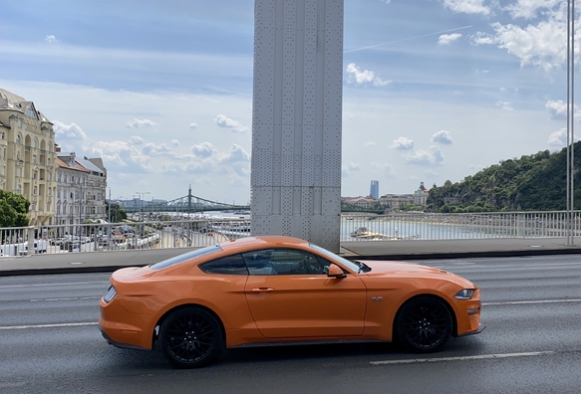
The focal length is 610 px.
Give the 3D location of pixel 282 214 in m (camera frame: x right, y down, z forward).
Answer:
(-0.23, 0.50, 17.52)

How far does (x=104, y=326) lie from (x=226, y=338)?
134cm

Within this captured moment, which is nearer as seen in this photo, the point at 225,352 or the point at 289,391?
the point at 289,391

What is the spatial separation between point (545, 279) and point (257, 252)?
895 centimetres

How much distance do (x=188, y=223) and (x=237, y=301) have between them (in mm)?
14482

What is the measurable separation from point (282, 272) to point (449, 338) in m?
2.38

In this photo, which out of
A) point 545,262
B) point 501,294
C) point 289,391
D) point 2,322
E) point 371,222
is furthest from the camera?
point 371,222

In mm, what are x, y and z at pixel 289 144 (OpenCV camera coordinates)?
(-28, -1505, 17519)

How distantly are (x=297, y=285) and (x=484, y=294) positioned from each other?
576 cm

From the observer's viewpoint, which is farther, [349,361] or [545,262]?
[545,262]

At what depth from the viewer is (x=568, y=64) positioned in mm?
21171

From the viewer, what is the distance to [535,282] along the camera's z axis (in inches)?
507

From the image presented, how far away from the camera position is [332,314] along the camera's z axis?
661cm

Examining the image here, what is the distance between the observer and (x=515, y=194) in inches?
1683

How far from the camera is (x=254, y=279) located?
21.8 ft

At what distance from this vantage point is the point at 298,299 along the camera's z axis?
21.5ft

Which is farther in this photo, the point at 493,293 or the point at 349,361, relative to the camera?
the point at 493,293

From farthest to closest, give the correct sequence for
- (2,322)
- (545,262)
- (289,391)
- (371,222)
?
1. (371,222)
2. (545,262)
3. (2,322)
4. (289,391)

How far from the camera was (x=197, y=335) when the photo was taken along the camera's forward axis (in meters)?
6.45

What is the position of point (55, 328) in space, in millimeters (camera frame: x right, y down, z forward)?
(-3362, 1888, 8725)

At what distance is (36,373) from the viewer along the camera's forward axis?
6368mm

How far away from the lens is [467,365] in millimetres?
6370

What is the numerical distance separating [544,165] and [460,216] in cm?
2493
